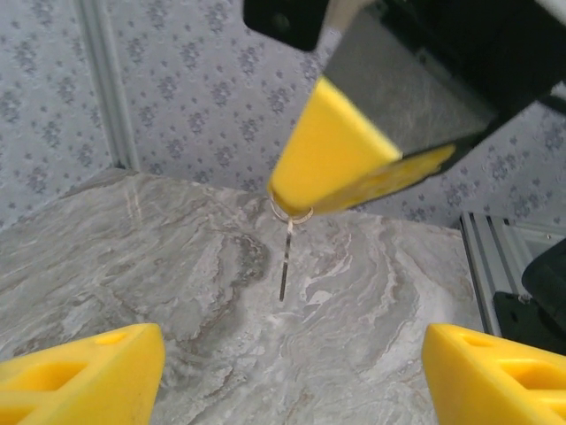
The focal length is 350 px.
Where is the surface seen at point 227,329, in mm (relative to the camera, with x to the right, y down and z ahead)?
(-69, 136, 403)

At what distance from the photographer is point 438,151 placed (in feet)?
0.37

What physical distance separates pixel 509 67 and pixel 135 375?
13.7 centimetres

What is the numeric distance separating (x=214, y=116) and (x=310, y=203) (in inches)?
24.84

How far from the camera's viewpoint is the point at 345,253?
528 millimetres

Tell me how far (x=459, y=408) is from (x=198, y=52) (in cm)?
68.7

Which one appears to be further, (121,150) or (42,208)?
(121,150)

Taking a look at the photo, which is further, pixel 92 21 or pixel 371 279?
pixel 92 21

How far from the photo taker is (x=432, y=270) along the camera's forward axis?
0.51 meters

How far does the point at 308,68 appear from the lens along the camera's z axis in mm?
599

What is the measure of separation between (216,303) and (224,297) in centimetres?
1.4

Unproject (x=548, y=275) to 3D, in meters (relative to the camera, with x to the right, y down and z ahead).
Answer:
(0.242, 0.058, 0.317)

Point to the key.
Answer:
(286, 262)

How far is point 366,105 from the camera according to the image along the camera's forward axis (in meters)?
0.10

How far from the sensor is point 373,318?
16.79 inches

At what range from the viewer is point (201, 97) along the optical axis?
0.68 meters

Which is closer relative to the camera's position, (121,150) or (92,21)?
(92,21)

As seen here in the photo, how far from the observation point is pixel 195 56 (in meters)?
0.64
